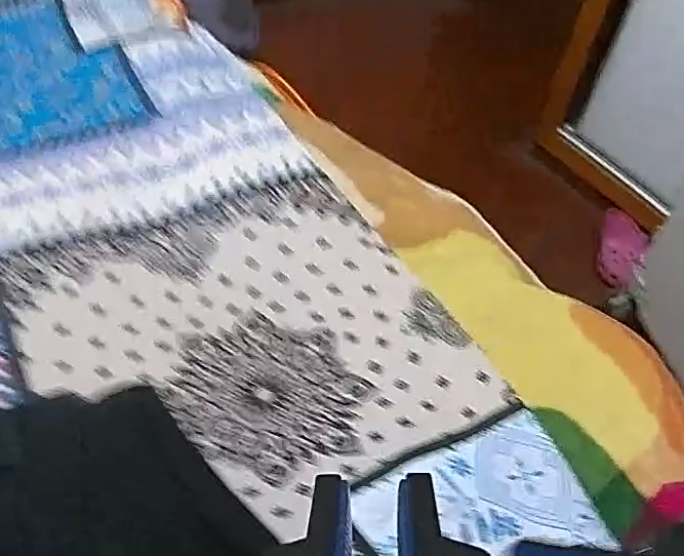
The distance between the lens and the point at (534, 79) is 1.80 m.
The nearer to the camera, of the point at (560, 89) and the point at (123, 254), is the point at (123, 254).
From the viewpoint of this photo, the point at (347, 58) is 1.71 m away.
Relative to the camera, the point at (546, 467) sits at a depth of 0.30 m.
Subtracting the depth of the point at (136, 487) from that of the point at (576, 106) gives 1.13 m.
